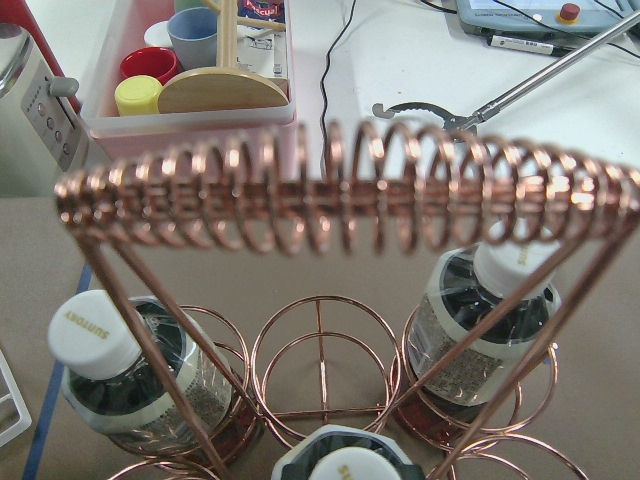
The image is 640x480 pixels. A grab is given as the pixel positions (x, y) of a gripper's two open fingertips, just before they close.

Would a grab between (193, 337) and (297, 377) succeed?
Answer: No

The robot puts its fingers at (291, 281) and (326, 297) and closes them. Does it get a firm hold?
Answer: No

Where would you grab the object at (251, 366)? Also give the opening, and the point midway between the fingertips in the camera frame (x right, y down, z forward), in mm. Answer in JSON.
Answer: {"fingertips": [[259, 324], [297, 342]], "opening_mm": 29, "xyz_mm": [-28, 60, 309]}

